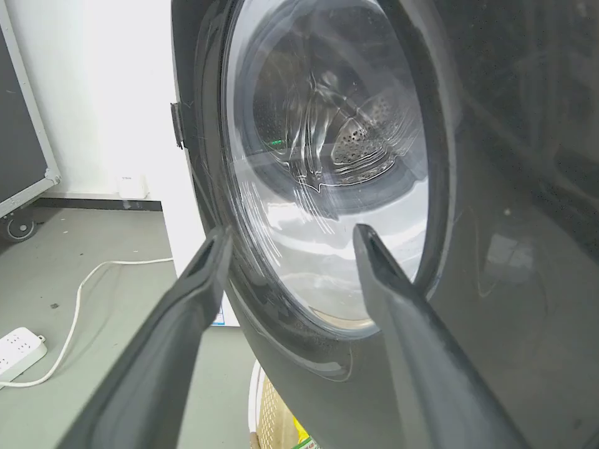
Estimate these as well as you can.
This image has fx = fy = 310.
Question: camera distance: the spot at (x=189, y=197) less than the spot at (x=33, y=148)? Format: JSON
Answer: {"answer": true}

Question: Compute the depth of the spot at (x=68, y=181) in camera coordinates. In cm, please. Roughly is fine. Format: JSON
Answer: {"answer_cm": 110}

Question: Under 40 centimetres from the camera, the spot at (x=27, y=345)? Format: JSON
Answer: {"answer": false}

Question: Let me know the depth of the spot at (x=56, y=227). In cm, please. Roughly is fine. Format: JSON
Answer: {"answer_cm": 106}

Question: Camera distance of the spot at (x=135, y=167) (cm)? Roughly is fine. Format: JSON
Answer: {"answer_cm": 105}

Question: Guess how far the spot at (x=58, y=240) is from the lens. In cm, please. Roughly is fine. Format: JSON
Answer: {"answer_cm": 99}

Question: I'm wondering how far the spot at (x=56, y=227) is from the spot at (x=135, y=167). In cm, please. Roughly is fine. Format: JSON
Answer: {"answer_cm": 36}

